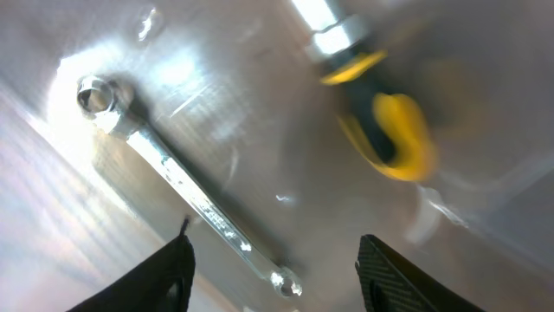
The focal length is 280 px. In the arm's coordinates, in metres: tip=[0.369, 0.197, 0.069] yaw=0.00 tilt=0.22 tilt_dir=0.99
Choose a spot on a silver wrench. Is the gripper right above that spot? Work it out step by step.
Silver wrench: at (105, 94)
Going straight down, the gripper lands at: (259, 181)
Offset right in the image: about -0.081 m
Offset up in the image: about 0.051 m
Image right, in the arm's axes = (cos(yaw), sin(yaw)) = (cos(0.00), sin(0.00)) = (1.000, 0.000)
Image up, in the arm's axes = (-sin(yaw), cos(yaw)) = (0.000, 1.000)
Move = offset right * image right + offset up * image up = -0.081 * (1.000, 0.000) + 0.051 * (0.000, 1.000) = (-0.081, 0.051) m
Goal = tip + move = (0.369, 0.197) + (-0.081, 0.051) = (0.288, 0.248) m
Length of the move = sqrt((-0.081)^2 + 0.051^2) = 0.096 m
Lined up (within 0.02 m)? 0.096 >= 0.02, so no
